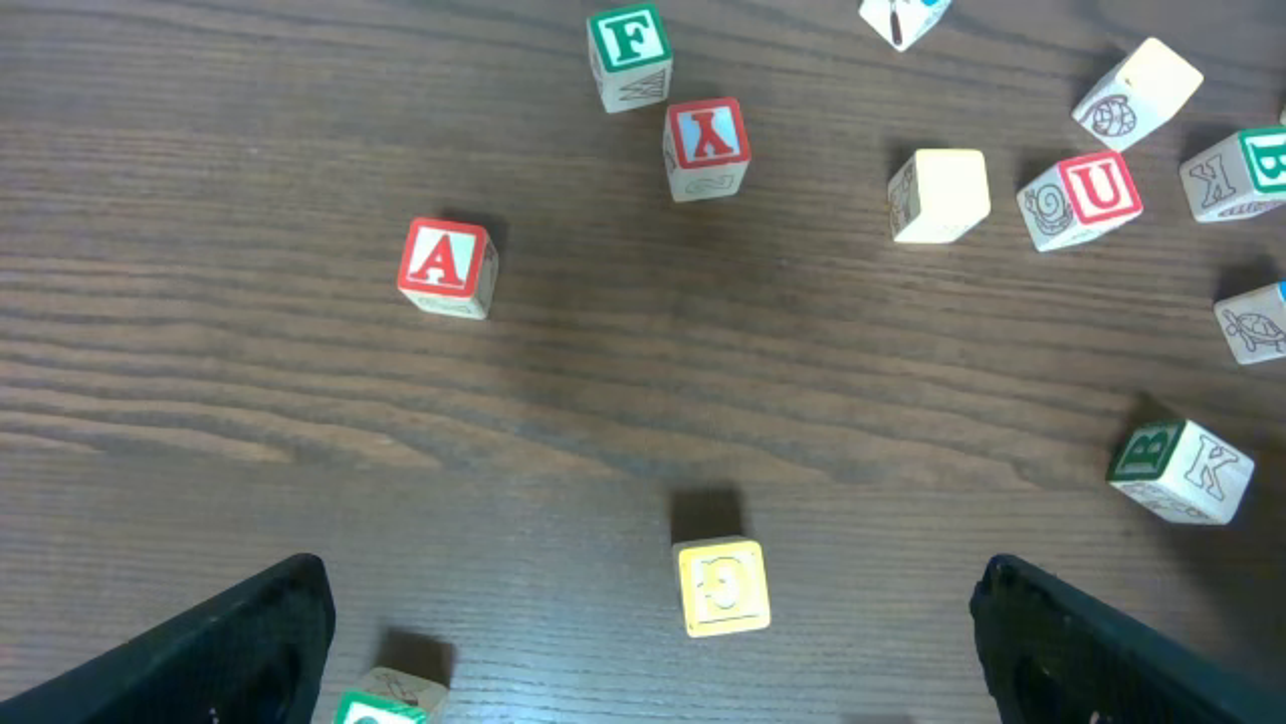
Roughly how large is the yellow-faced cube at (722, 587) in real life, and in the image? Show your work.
Real span: about 3.2 cm
Edges: (716, 539), (728, 632)
Apparent span = sqrt((728 - 716)^2 + (632 - 539)^2) = 94 px
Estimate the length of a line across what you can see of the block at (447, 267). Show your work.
Real span: about 3.6 cm
Edges: (403, 260), (496, 276)
Apparent span = sqrt((496 - 403)^2 + (276 - 260)^2) = 94 px
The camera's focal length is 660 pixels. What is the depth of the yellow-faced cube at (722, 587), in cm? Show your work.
Distance from the camera = focal length * real span / apparent span = 660 * 3.2 / 94 = 22.5 cm
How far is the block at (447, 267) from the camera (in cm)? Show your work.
Distance from the camera = focal length * real span / apparent span = 660 * 3.6 / 94 = 25.3 cm
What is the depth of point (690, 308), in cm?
28.3
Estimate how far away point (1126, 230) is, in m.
0.301
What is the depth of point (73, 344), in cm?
26.6
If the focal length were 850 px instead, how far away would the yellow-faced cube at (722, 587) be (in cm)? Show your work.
Distance from the camera = focal length * real span / apparent span = 850 * 3.2 / 94 = 28.9 cm
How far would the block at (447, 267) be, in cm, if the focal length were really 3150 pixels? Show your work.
Distance from the camera = focal length * real span / apparent span = 3150 * 3.6 / 94 = 120.6 cm
